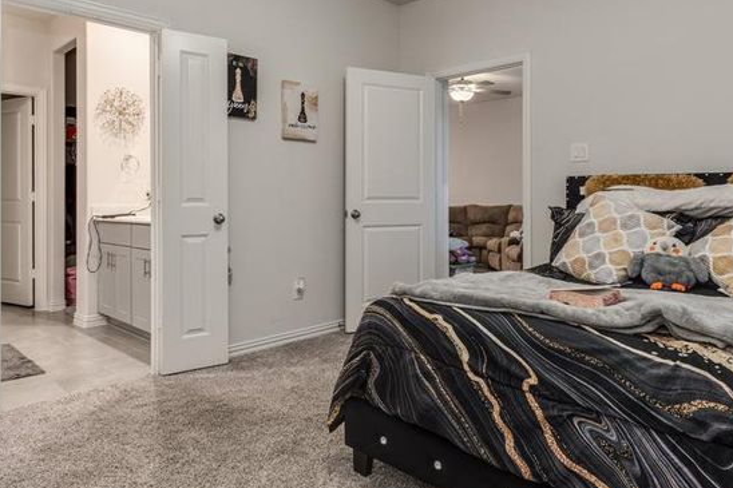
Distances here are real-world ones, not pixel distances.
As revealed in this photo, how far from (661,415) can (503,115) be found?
769 centimetres

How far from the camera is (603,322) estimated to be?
1.55 metres

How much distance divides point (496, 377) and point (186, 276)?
2284 millimetres

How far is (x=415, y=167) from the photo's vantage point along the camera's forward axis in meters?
4.47

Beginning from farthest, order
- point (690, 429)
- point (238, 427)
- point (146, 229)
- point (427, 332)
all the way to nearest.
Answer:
point (146, 229)
point (238, 427)
point (427, 332)
point (690, 429)

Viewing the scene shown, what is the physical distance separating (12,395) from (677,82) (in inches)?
163

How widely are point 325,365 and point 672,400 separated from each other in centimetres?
241

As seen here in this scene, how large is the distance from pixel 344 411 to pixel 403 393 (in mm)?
340

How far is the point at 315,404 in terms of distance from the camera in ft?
9.31

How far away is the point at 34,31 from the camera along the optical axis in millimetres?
4978

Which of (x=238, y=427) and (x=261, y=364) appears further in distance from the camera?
(x=261, y=364)

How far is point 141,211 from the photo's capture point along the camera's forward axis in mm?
4808

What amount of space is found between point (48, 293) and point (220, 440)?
352 centimetres

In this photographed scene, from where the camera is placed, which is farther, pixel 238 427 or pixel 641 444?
pixel 238 427

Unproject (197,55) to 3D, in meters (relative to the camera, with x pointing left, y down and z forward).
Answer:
(1.04, -1.16, 3.32)

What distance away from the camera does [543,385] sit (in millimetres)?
1526

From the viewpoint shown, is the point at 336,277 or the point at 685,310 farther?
the point at 336,277

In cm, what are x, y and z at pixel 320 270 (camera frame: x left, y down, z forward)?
(35, 19, 424)

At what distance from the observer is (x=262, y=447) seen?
236 centimetres

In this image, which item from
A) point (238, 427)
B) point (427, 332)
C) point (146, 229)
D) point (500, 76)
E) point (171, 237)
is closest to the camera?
point (427, 332)

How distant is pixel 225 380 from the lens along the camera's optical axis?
324 cm

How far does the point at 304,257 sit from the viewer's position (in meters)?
4.13

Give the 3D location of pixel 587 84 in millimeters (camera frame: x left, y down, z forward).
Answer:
(-1481, -1071, 3646)
